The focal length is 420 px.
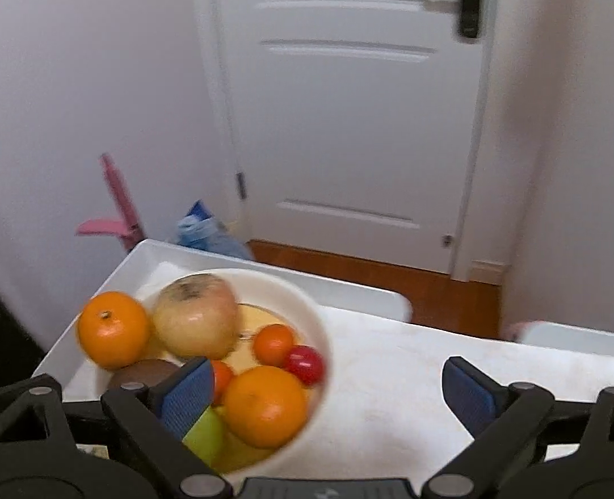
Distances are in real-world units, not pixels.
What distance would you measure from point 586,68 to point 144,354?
880 mm

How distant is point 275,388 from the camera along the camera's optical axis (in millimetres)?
266

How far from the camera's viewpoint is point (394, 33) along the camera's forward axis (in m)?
0.974

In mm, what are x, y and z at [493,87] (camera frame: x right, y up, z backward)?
(477, 426, -966)

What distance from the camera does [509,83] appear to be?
940mm

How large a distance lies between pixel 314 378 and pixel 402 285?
117.6 cm

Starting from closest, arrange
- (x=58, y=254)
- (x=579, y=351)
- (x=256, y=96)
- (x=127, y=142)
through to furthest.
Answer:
(x=579, y=351) < (x=58, y=254) < (x=127, y=142) < (x=256, y=96)

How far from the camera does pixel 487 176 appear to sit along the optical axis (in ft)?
3.732

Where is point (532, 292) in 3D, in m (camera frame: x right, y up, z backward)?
(0.565, -0.103, -0.956)

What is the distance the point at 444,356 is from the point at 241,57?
1.100m

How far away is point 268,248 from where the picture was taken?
160.3 cm

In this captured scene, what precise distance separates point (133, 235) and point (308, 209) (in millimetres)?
921

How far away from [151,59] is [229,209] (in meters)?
0.670

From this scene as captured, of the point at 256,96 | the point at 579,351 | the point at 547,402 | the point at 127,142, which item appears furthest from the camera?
the point at 256,96

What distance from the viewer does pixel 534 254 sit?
98.8cm

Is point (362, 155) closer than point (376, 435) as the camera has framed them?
No

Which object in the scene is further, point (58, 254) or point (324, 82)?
point (324, 82)

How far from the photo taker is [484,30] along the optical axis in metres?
0.880

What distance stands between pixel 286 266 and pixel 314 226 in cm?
17.6

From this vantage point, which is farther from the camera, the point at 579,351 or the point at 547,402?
the point at 579,351

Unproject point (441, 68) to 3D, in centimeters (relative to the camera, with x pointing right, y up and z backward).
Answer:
(34.3, 47.0, -98.7)

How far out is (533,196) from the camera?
1.090 m

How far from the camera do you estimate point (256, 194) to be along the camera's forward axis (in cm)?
148.5
